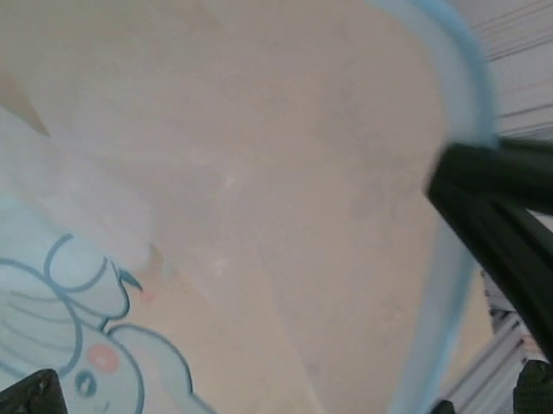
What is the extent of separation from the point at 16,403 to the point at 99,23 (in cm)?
29.4

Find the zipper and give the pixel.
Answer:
(430, 336)

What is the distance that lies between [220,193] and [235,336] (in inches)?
4.40

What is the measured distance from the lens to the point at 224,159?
0.37 meters

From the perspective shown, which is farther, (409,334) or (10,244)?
(409,334)

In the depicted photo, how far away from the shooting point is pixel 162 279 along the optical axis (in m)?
0.33

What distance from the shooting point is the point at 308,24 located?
1.455 ft

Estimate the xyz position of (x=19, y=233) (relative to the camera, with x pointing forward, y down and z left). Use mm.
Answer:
(274, 16, 150)

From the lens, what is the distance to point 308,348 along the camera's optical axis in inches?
16.11

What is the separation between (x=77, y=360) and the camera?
0.943 ft

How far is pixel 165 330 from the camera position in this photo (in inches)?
12.84

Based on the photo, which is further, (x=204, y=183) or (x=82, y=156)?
(x=204, y=183)

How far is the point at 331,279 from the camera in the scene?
0.43 m

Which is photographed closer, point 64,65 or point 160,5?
point 64,65

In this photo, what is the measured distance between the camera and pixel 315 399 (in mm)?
409

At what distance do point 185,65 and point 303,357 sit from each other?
0.26 m

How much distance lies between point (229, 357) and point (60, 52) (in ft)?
0.80

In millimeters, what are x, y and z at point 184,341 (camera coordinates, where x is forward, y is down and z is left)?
(335, 97, 66)
